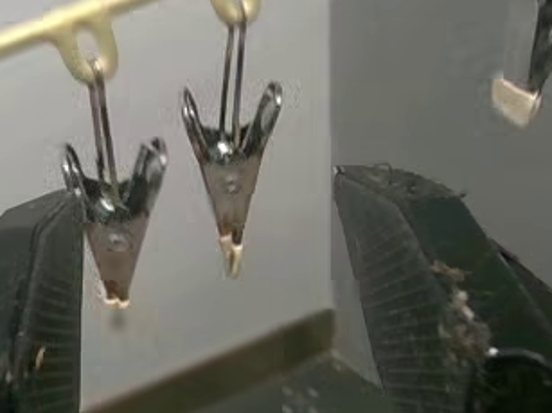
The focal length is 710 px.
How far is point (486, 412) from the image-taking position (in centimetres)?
7.1

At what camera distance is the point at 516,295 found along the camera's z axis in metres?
0.075

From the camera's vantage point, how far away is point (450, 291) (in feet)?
0.244

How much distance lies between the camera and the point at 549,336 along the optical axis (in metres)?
0.071

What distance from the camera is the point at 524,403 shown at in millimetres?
71

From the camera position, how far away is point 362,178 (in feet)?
0.333

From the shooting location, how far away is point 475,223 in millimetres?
84

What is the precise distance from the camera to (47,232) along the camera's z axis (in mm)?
82

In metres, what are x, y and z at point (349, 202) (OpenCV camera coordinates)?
(0.010, -0.001, 0.104)

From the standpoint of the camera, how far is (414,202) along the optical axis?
8.8 centimetres
